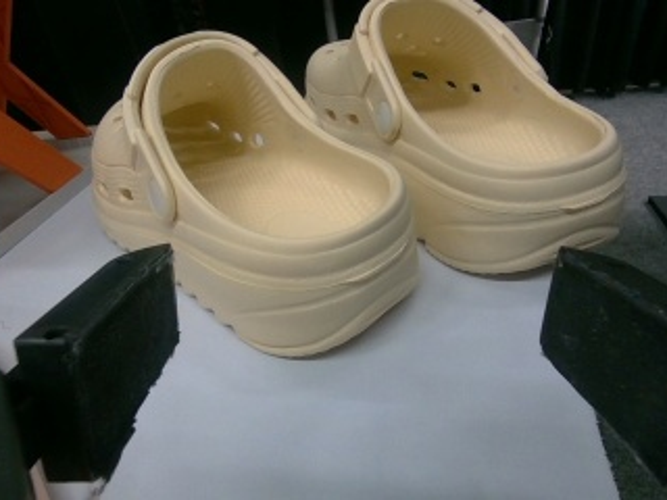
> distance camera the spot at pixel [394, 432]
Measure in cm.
15cm
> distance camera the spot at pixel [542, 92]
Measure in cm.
23cm
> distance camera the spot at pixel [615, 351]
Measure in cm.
8cm
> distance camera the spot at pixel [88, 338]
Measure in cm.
6cm
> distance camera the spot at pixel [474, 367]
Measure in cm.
17cm
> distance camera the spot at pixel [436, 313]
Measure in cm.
19cm
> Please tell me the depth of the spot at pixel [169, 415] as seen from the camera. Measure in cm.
17cm
